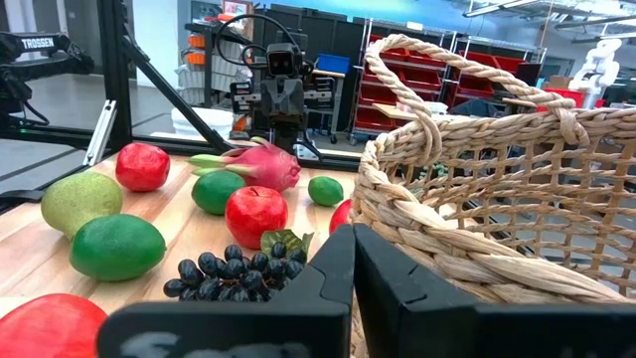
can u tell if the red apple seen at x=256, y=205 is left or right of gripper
Left, judging by the image.
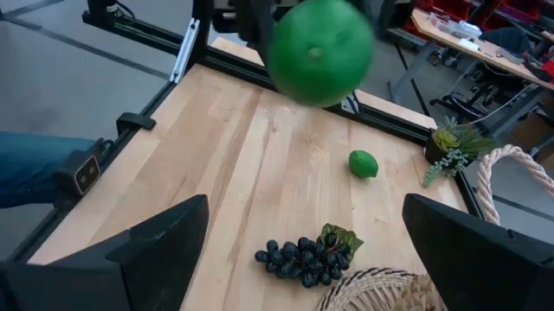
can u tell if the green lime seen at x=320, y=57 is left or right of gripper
Right, judging by the image.
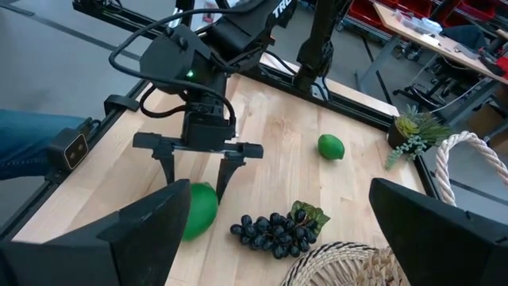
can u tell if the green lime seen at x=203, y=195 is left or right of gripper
Left, judging by the image.
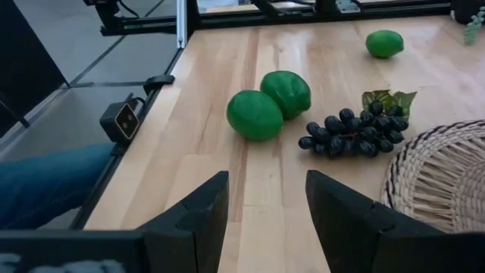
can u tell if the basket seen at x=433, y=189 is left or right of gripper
Right, judging by the image.
